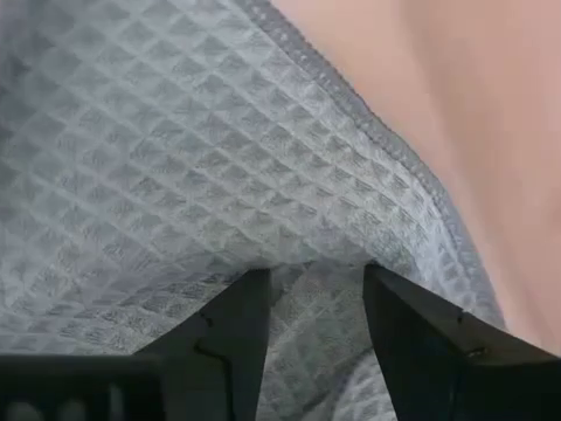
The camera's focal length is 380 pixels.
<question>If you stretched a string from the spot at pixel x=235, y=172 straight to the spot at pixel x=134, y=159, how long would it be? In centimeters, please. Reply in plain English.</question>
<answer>About 2.4 centimeters, straight-line.</answer>
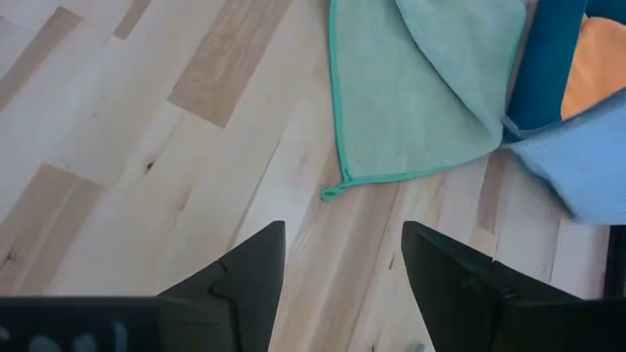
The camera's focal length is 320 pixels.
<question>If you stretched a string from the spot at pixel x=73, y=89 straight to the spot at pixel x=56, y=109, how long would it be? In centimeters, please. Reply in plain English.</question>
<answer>About 1.7 centimeters, straight-line.</answer>
